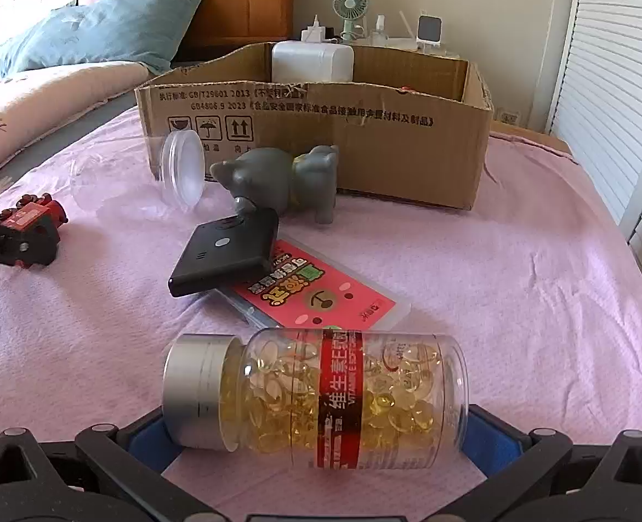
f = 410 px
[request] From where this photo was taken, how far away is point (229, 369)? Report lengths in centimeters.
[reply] 10.5
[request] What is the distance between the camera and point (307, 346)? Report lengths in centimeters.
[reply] 11.2
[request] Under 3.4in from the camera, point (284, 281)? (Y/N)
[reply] N
